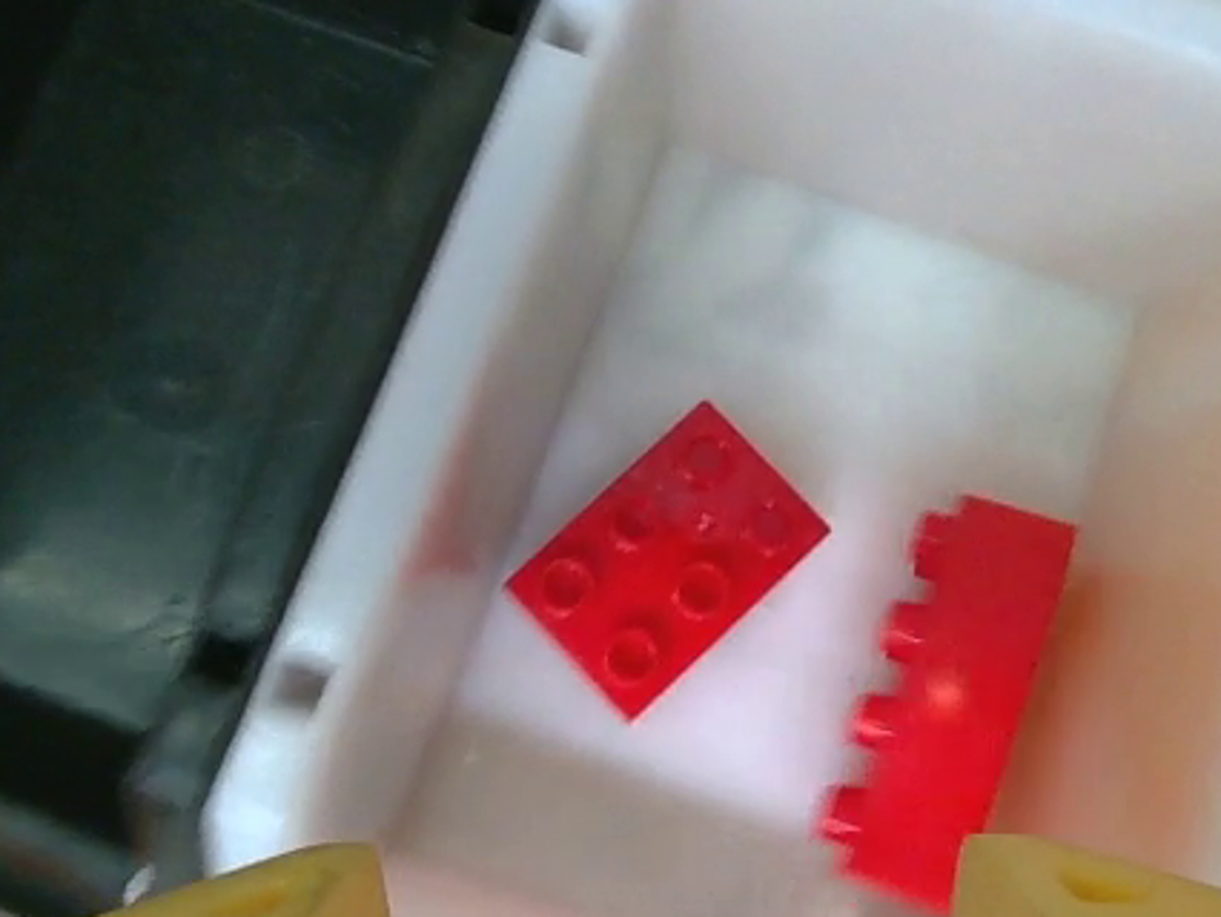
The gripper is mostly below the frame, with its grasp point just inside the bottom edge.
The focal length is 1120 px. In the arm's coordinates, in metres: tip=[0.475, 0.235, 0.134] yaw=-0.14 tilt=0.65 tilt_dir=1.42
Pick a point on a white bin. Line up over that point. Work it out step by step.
White bin: at (996, 95)
Where the gripper would land: (662, 790)
Error right in the picture ≈ 0.052 m
Error up in the picture ≈ 0.104 m
Picture right, in the arm's axes = (cos(yaw), sin(yaw)) = (cos(-0.14), sin(-0.14)) = (0.990, -0.140)
Picture up, in the arm's axes = (-sin(yaw), cos(yaw)) = (0.140, 0.990)
Move = error right × picture right + error up × picture up = 0.052 × (0.990, -0.140) + 0.104 × (0.140, 0.990) = (0.066, 0.096) m
Goal = tip + move = (0.475, 0.235) + (0.066, 0.096) = (0.541, 0.331) m
Distance to move = √(0.066² + 0.096²) = 0.116 m
Lined up before the move (within 0.02 m)? 0.116 ≥ 0.02, so no
